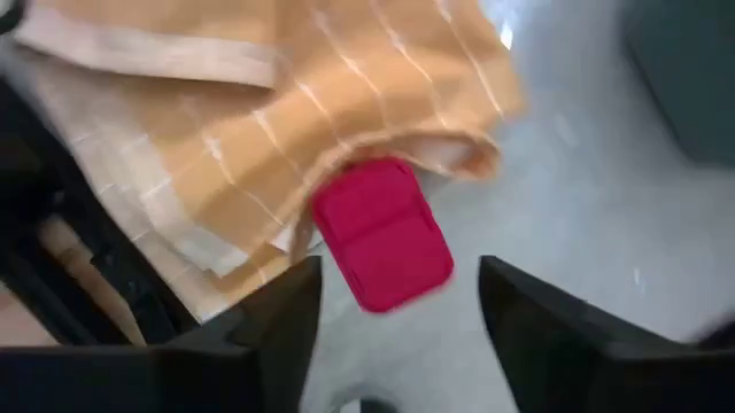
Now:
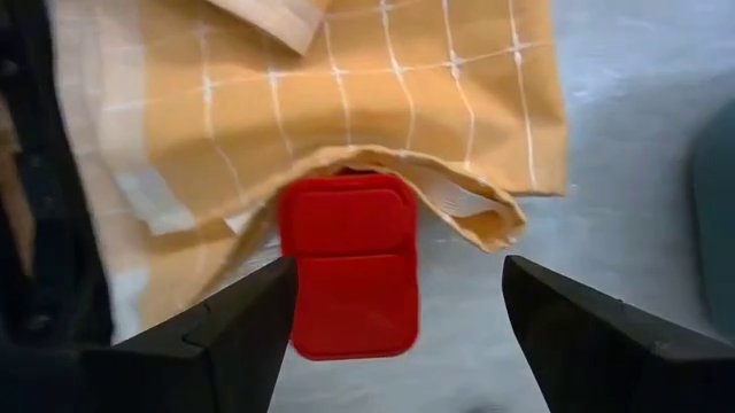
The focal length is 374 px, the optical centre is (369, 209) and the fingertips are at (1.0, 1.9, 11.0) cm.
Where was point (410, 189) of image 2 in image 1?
[404, 160]
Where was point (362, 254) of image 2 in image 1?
[389, 224]
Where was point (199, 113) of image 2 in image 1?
[215, 168]
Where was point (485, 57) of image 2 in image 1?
[417, 23]
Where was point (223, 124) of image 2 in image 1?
[238, 169]
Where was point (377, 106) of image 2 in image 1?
[349, 103]
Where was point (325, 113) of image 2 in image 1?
[312, 126]
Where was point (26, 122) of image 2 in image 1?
[86, 231]
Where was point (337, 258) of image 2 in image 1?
[372, 235]
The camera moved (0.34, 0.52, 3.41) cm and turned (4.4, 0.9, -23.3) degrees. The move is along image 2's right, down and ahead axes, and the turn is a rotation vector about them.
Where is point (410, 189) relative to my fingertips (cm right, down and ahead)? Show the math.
Same point in image 1: (404, 160)
Lens distortion: small
Without the rotation = (404, 160) rotated by (-4.4, -0.9, 23.3) degrees = (409, 205)
Parallax in y = 205 - 189 = 16 px
Pixels from centre = 205 - 209 = -4 px
Depth = (focal length * move down - pixels from centre * move ahead) / parallax = (374 * 0.52 - (-4) * 3.41) / 16 = (194.48 - (-13.64)) / 16 = 208.12 / 16 = 13.0 cm
Right of the camera = (x - centre x) * depth / focal length = (410 - 369) * 13.0 / 374 = 1.4 cm
Down from the camera = (y - centre y) * depth / focal length = (189 - 209) * 13.0 / 374 = -0.7 cm
Offset = (right, down, depth) - fingertips = (1.4, -0.7, 13.0) - (1.0, 1.9, 11.0) = (0.4, -2.6, 2.0) cm
Between the fingers? no
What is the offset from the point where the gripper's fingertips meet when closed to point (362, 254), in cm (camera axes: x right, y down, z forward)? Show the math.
Same point in image 1: (389, 224)
Lens distortion: small
Without the rotation = (389, 224) rotated by (-4.4, -0.9, 23.3) degrees = (370, 258)
Parallax in x = 370 - 362 = 8 px, too small to triangulate
Depth ~ 12.2 cm
Right of the camera = (x - centre x) * depth / focal length = (362 - 369) * 12.2 / 374 = -0.2 cm
Down from the camera = (y - centre y) * depth / focal length = (254 - 209) * 12.2 / 374 = 1.5 cm
Offset = (right, down, depth) - fingertips = (-0.2, 1.5, 12.2) - (1.0, 1.9, 11.0) = (-1.2, -0.4, 1.2) cm
Between the fingers? maybe
